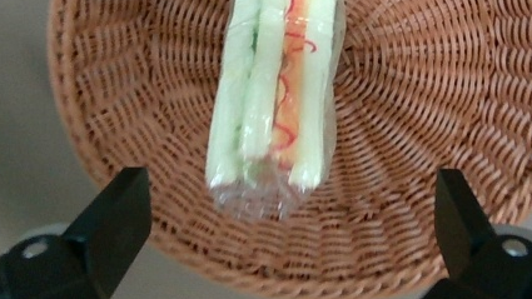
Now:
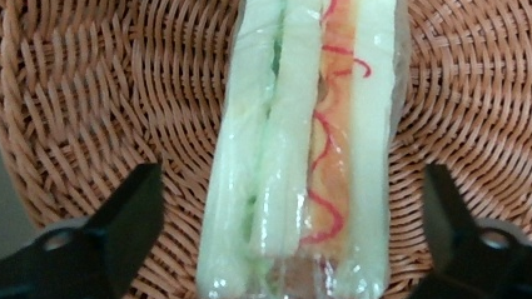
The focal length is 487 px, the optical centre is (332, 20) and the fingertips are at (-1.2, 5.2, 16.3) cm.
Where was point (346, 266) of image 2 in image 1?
[297, 165]
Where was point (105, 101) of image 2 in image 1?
[132, 82]
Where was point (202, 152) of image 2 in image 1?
[205, 118]
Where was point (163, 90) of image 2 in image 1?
[175, 72]
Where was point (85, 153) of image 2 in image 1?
[119, 118]
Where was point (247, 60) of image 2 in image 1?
[235, 42]
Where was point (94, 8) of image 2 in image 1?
[124, 11]
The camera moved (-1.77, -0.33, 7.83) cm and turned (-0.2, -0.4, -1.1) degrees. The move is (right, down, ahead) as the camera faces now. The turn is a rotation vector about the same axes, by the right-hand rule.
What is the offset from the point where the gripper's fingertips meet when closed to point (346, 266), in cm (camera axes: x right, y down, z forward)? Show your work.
Match in image 1: (297, 165)
Lens distortion: small
Without the rotation = (297, 165) rotated by (0.2, 0.4, 1.1) degrees = (298, 162)
Disparity in y = 162 - 266 = -104 px
Pixels from centre = 162 - 20 = 142 px
Depth = (focal length · move down - pixels from centre · move ahead) / disparity = (487 · (-0.33) - 142 · 7.83) / (-104) = (-160.71 - 1111.86) / (-104) = -1272.57 / (-104) = 12.2 cm
Right of the camera = (x - centre x) · depth / focal length = (346 - 332) · 12.2 / 487 = 0.4 cm
Down from the camera = (y - centre y) · depth / focal length = (266 - 20) · 12.2 / 487 = 6.2 cm
From the fingertips = (right, down, depth) - fingertips = (0.4, 6.2, 12.2) - (-1.2, 5.2, 16.3) = (1.6, 1.0, -4.1) cm
Between the fingers? maybe
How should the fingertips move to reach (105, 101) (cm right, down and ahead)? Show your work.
Match in image 1: (132, 82)
Lens distortion: small
Without the rotation = (132, 82) rotated by (0.2, 0.4, 1.1) degrees = (135, 76)
Disparity in x = 135 - 105 = 30 px
Pixels from centre = 135 - 332 = -197 px
Depth = (focal length · move right - pixels from centre · move ahead) / disparity = (487 · (-1.77) - (-197) · 7.83) / 30 = (-861.99 - (-1542.51)) / 30 = 680.52 / 30 = 22.7 cm
Right of the camera = (x - centre x) · depth / focal length = (105 - 332) · 22.7 / 487 = -10.6 cm
Down from the camera = (y - centre y) · depth / focal length = (101 - 20) · 22.7 / 487 = 3.8 cm
From the fingertips = (right, down, depth) - fingertips = (-10.6, 3.8, 22.7) - (-1.2, 5.2, 16.3) = (-9.4, -1.4, 6.4) cm
Between the fingers? no
